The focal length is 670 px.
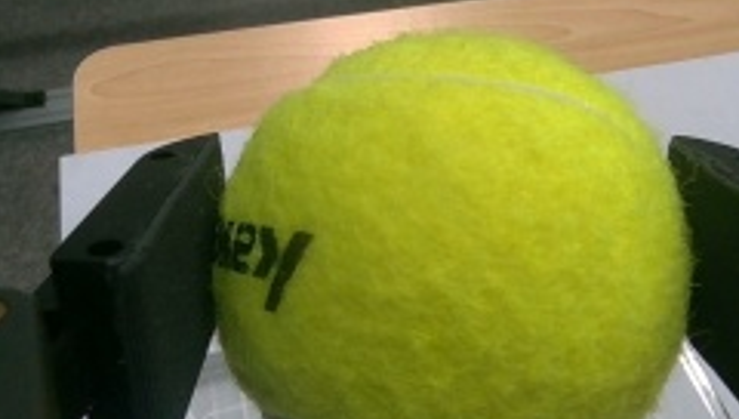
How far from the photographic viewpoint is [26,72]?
1.357 meters

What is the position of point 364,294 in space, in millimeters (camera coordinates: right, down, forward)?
(0, 10, 81)

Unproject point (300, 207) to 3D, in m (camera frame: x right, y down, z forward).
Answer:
(-0.009, 0.000, 0.086)

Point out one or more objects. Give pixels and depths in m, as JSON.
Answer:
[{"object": "ball", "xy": [448, 272], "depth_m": 0.078}]

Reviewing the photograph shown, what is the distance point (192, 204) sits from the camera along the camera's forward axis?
0.095 meters

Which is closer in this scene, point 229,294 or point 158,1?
point 229,294

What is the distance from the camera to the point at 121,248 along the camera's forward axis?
8.0cm

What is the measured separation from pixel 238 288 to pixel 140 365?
0.059 feet

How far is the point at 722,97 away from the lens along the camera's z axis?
0.357m

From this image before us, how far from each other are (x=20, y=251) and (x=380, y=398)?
116.5 centimetres

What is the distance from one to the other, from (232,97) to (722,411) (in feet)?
0.935

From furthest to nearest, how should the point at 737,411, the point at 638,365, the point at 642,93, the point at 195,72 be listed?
the point at 195,72, the point at 642,93, the point at 737,411, the point at 638,365

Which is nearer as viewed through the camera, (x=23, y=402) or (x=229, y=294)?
(x=23, y=402)

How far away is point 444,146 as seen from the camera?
8.1cm

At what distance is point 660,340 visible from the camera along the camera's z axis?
84 millimetres

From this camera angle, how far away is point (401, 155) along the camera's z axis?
0.082m

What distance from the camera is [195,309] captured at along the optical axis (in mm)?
95

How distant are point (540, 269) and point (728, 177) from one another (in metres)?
0.036
